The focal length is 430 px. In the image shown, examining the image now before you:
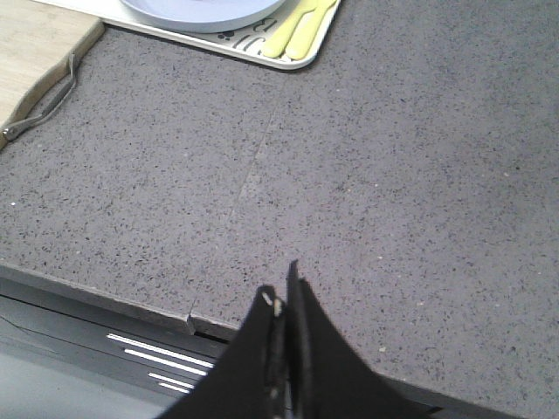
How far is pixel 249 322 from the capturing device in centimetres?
9.1

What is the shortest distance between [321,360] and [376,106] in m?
0.394

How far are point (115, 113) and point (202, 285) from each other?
0.202 m

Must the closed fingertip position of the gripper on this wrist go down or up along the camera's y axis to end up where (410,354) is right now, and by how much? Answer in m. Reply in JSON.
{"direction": "down", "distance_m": 0.078}

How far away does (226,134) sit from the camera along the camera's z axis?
1.345 ft

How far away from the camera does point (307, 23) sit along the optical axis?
0.495 m

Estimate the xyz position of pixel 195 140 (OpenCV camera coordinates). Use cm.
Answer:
(-7.7, -5.6, 40.6)

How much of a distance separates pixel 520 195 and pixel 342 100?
186 mm

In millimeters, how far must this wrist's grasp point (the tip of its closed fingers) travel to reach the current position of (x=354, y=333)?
213

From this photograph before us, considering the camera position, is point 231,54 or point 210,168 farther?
point 231,54

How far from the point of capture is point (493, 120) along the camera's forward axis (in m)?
0.433

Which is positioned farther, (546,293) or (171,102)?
(171,102)

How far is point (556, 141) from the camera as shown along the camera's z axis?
1.378 ft

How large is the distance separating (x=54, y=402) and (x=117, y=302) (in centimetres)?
83.0

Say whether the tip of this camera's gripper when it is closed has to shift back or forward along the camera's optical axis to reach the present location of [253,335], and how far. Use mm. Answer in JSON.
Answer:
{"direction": "back", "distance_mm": 31}

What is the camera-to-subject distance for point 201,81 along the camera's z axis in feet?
1.471

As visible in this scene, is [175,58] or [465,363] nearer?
[465,363]

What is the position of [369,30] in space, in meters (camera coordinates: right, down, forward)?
(0.108, -0.198, 0.507)

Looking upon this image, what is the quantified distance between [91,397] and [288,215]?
85.2 cm

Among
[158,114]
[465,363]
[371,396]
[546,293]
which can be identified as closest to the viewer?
[371,396]

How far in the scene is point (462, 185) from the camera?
38.7cm

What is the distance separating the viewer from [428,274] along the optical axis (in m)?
0.339

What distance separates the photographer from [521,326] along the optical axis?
0.319m

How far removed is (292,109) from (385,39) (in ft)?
0.521

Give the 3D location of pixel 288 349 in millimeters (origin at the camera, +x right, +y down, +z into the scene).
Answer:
(3, 34, 97)

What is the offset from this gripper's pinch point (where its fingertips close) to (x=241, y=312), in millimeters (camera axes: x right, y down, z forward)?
(-29, 52, 201)

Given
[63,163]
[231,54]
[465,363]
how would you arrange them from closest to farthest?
[465,363], [63,163], [231,54]
